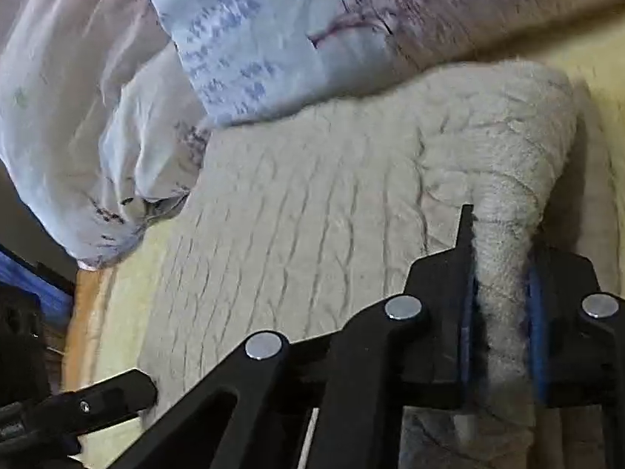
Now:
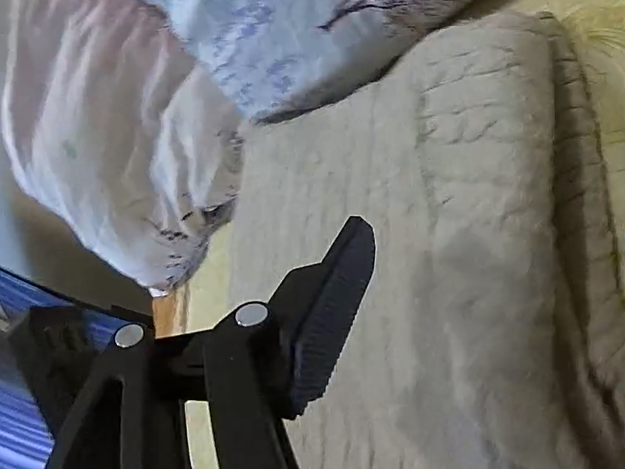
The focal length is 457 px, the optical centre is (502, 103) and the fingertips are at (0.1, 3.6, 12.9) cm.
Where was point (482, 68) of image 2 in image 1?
[491, 118]
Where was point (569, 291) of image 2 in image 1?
[560, 420]
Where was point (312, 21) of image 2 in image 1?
[302, 28]
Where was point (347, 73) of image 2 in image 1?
[327, 98]
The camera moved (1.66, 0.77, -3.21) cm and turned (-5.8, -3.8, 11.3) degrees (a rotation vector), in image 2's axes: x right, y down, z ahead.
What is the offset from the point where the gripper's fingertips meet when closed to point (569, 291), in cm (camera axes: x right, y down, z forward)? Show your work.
Match in image 1: (560, 420)
Lens distortion: too large to triangulate
Depth by eye ≈ 13.7 cm
Right of the camera ≈ 2.2 cm
Down from the camera ≈ 6.1 cm
Offset = (right, down, depth) − fingertips = (2.2, 6.1, 13.7) − (0.1, 3.6, 12.9) = (2.1, 2.5, 0.8) cm
Between the fingers? no
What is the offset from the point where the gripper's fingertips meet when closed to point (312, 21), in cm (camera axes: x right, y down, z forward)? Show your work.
Match in image 1: (302, 28)
Lens distortion: too large to triangulate
Depth by eye ≈ 24.1 cm
Right of the camera ≈ -10.8 cm
Down from the camera ≈ -4.7 cm
Offset = (right, down, depth) − fingertips = (-10.8, -4.7, 24.1) − (0.1, 3.6, 12.9) = (-10.9, -8.3, 11.2) cm
Between the fingers? no
